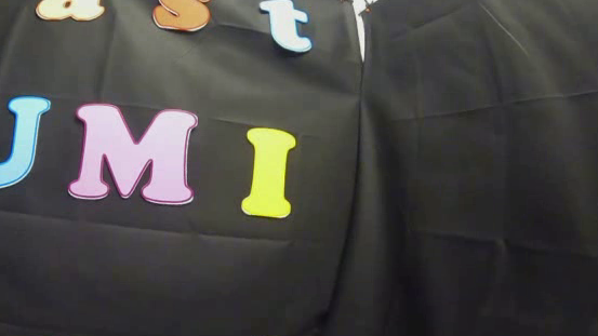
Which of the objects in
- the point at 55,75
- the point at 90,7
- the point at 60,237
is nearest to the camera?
the point at 60,237

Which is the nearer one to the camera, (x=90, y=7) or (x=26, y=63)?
(x=26, y=63)

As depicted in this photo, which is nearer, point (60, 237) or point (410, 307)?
point (60, 237)

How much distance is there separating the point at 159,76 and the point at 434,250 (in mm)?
959

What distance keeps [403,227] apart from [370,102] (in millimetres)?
526

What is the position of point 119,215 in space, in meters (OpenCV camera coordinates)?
(-0.456, 0.138, 0.816)

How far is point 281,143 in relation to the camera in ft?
3.56

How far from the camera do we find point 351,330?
1004 millimetres

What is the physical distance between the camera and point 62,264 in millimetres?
719

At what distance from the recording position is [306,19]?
1263mm

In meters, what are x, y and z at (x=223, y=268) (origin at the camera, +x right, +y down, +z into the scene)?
(-0.199, 0.318, 0.924)

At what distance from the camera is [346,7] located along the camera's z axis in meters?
1.39

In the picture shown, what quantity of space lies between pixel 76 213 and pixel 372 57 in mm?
1197

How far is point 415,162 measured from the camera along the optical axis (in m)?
1.05

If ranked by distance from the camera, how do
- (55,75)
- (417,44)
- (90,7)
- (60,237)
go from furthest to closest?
(417,44) > (90,7) > (55,75) > (60,237)

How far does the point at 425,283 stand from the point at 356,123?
649mm

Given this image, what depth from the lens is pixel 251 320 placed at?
947 millimetres

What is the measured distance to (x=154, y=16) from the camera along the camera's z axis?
98.8 cm

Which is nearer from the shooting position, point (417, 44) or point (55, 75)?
point (55, 75)

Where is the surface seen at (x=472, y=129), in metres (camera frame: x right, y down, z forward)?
(0.509, -0.134, 0.923)

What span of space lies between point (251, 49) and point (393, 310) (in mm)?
1024

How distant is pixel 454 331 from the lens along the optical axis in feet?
2.51
